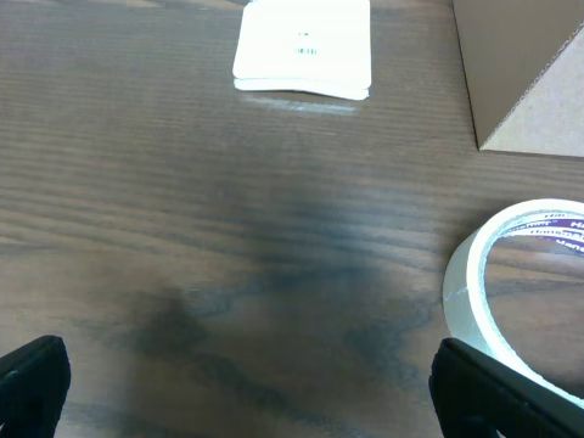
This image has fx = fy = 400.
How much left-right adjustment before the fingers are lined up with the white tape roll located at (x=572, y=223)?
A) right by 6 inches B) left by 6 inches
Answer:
A
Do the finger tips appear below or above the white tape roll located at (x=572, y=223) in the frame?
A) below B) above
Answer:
A
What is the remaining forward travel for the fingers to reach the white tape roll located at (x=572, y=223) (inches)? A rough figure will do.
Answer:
3 inches
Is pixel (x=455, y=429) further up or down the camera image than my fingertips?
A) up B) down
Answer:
B
